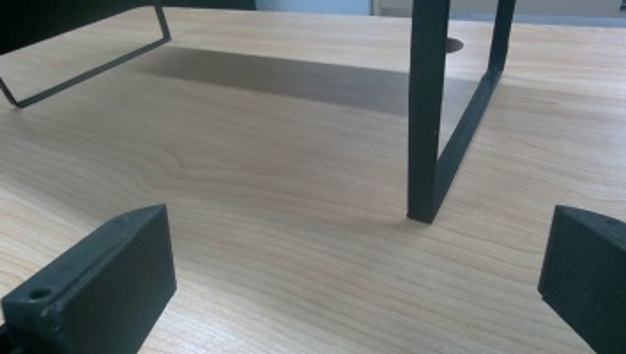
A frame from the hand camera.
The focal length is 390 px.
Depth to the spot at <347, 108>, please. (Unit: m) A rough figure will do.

0.32 m.

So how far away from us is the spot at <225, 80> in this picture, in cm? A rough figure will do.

40 cm.

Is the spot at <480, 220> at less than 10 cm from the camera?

No.

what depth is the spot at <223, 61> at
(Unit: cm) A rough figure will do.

44 cm.

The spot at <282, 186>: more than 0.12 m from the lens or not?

Yes.

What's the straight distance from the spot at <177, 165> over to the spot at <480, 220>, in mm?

202 mm.

